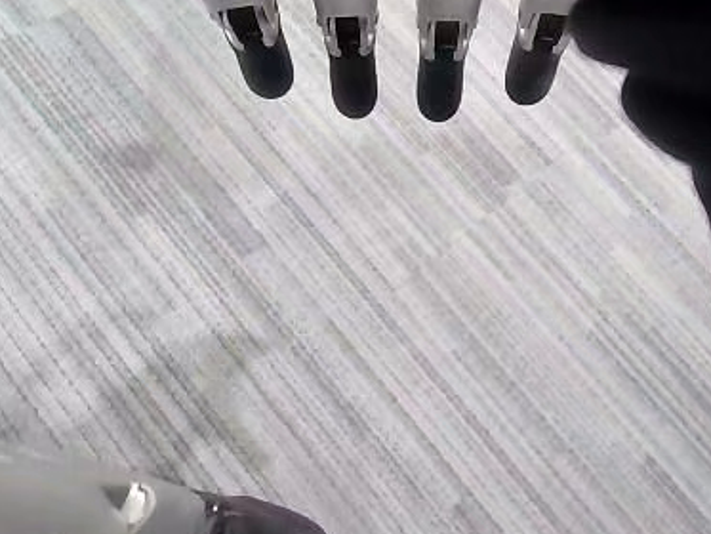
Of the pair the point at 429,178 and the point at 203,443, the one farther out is the point at 429,178.
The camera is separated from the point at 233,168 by 614 mm.
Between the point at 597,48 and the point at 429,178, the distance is 580 mm.
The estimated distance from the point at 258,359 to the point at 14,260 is 231 mm.
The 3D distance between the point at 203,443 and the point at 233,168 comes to 268 mm.
